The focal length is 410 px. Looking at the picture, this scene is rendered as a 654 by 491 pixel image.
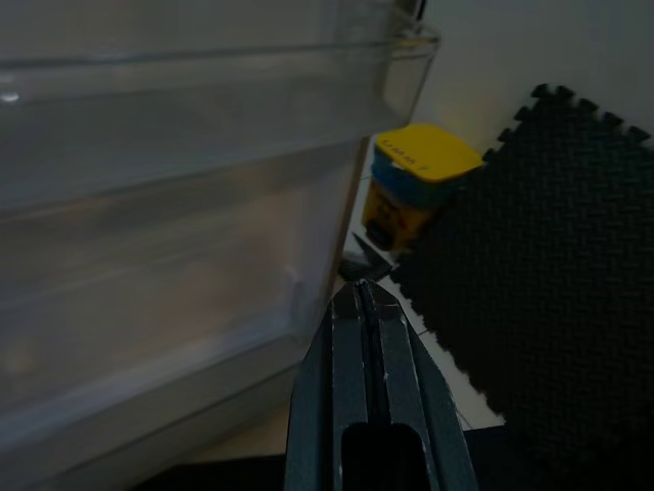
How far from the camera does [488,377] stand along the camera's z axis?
81.5 centimetres

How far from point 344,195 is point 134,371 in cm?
32.5

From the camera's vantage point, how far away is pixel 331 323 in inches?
3.39

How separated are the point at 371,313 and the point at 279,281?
0.45 metres

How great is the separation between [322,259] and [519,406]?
0.55 meters

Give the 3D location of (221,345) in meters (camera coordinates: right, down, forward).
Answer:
(-0.142, 0.130, 0.533)

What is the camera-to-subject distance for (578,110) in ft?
2.50

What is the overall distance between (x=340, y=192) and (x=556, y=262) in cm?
52.7

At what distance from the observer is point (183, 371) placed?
0.51 m

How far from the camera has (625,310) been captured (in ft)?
2.26

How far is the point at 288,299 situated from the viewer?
56.2 centimetres

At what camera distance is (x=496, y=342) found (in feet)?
2.66

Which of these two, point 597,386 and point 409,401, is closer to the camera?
point 409,401

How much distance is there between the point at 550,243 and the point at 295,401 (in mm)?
814

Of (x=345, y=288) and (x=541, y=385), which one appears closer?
(x=345, y=288)

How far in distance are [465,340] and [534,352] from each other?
0.13 m

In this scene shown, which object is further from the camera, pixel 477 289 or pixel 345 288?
pixel 477 289

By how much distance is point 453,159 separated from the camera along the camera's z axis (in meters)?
0.92

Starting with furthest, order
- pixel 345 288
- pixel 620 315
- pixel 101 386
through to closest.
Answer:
pixel 620 315 > pixel 101 386 > pixel 345 288

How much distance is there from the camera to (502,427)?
79.4 cm

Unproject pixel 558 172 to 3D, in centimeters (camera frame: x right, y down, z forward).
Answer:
(43.8, -14.1, 77.7)

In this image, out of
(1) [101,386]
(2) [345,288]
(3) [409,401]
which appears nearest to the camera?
(3) [409,401]

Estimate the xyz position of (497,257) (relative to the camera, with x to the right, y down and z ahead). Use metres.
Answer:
(0.341, 0.023, 0.830)
